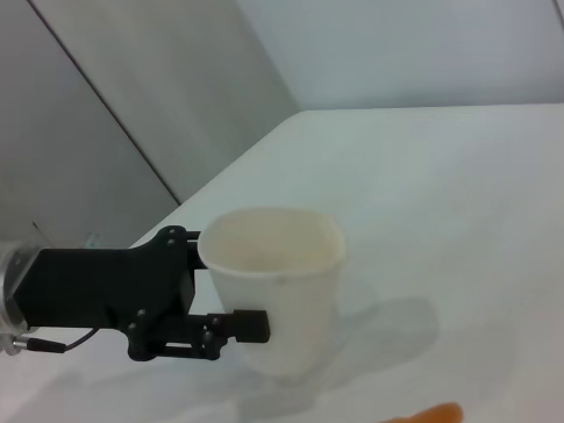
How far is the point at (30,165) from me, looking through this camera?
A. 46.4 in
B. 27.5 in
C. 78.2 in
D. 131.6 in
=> A. 46.4 in
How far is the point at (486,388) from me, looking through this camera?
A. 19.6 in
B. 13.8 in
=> B. 13.8 in
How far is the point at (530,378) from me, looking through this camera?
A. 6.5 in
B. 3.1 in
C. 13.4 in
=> C. 13.4 in
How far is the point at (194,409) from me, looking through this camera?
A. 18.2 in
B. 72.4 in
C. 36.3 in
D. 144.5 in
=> A. 18.2 in
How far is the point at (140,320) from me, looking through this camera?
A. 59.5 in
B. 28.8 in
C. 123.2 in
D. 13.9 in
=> D. 13.9 in
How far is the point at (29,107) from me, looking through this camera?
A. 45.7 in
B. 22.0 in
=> A. 45.7 in
